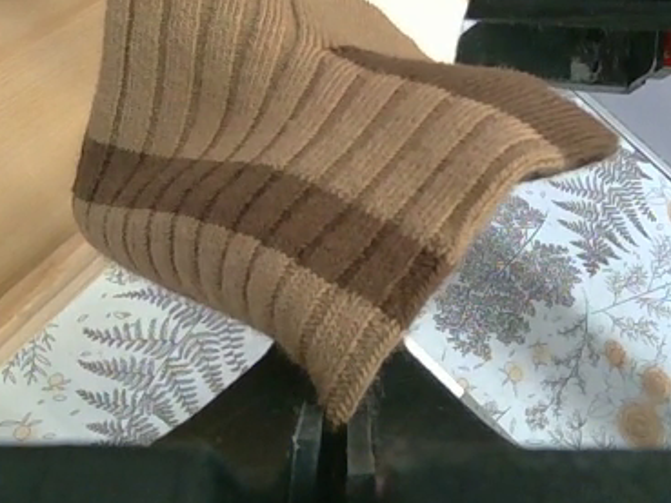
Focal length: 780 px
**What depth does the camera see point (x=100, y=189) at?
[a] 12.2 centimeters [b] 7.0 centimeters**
a

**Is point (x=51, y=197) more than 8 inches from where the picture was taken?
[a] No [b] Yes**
b

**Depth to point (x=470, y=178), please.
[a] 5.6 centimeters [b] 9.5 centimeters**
b

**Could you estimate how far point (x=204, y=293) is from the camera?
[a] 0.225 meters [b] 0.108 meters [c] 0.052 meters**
b

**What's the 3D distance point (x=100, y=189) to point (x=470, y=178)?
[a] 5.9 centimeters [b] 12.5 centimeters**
a

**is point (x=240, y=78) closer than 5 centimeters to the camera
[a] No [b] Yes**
a

